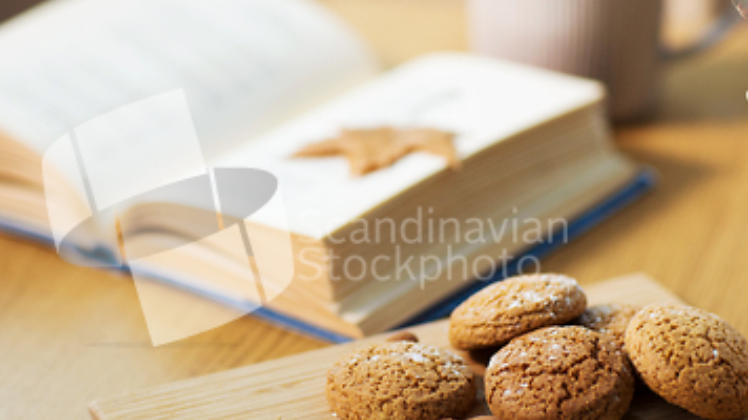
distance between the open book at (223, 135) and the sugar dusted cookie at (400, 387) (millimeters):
190
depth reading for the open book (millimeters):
657
